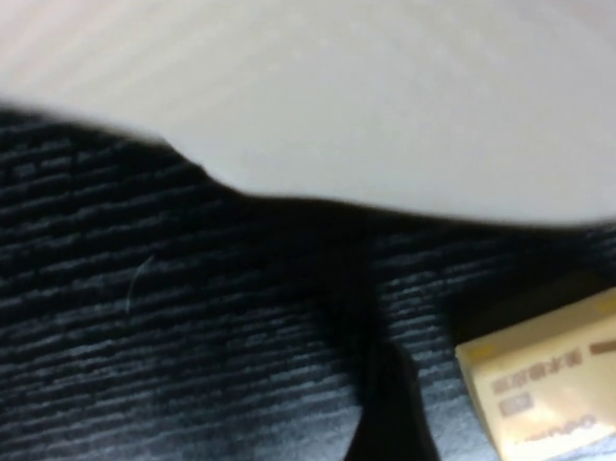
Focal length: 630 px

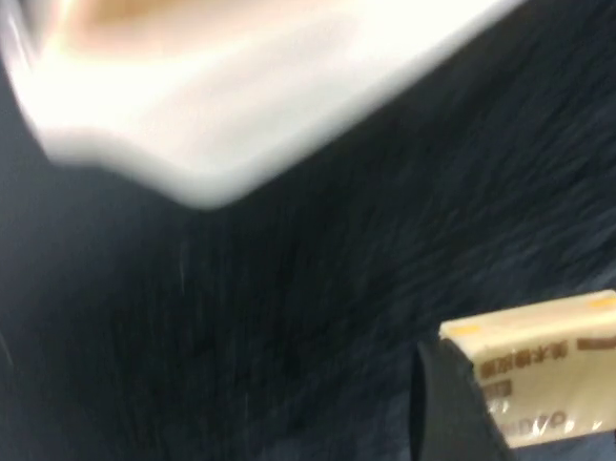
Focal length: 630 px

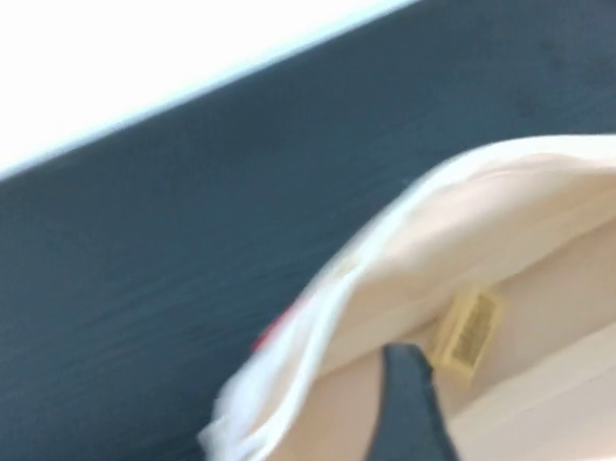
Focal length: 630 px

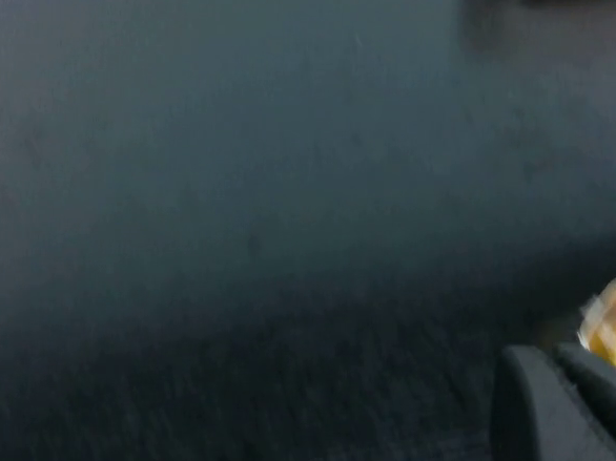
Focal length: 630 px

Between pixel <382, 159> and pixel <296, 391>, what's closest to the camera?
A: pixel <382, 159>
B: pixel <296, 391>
B
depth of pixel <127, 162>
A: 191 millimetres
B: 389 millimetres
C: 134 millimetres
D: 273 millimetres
B
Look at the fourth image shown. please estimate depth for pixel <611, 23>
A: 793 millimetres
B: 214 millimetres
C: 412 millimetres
C
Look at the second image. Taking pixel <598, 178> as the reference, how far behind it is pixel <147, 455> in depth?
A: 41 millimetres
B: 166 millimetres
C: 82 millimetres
A
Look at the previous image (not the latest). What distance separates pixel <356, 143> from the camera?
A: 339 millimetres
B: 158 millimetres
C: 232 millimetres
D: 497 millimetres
A
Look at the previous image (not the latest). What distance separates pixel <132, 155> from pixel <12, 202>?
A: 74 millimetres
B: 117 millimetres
A
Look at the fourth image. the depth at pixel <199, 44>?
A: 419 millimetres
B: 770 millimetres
A
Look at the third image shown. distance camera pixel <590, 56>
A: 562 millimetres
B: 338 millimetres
B
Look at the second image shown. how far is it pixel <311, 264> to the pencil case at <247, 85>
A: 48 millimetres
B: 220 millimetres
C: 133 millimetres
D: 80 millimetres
D
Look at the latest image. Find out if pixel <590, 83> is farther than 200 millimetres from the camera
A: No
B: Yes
B
